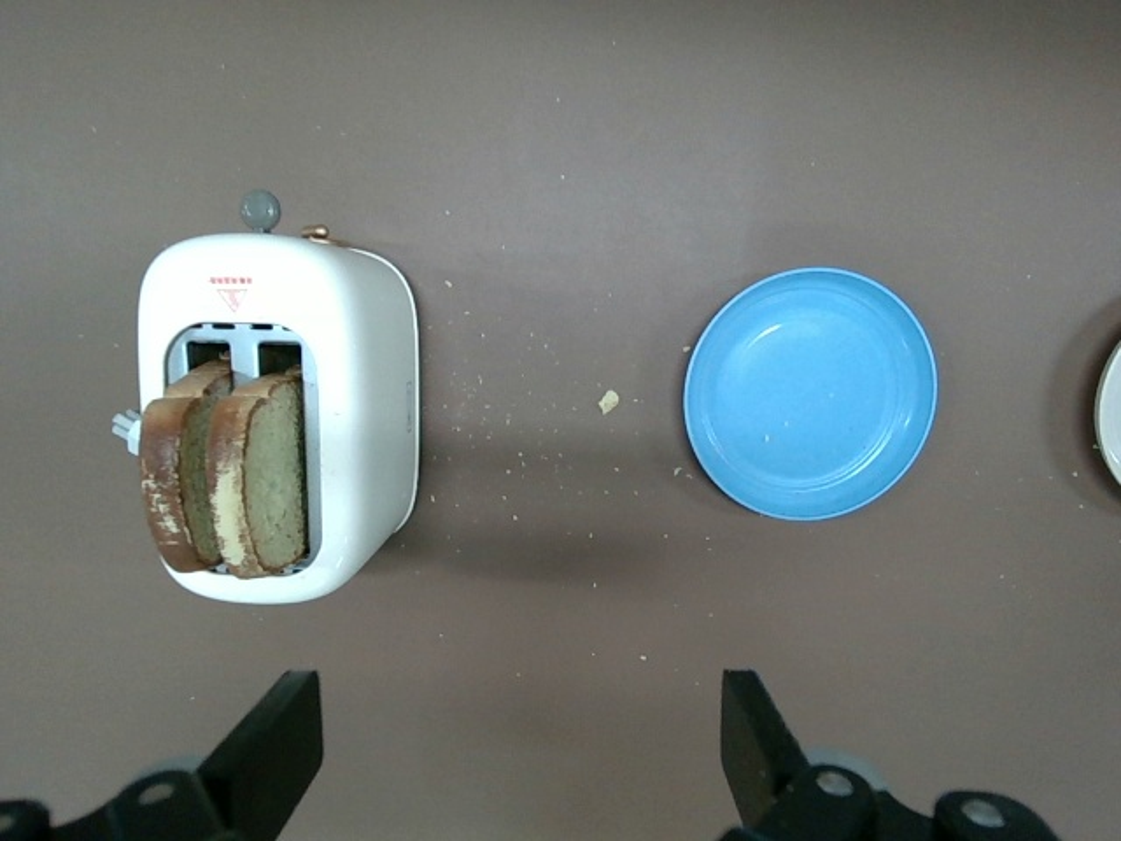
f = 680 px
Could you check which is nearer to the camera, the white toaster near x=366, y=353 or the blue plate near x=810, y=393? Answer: white toaster
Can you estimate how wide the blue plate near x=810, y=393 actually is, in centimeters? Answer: 19.9
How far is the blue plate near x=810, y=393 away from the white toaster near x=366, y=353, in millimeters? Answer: 344
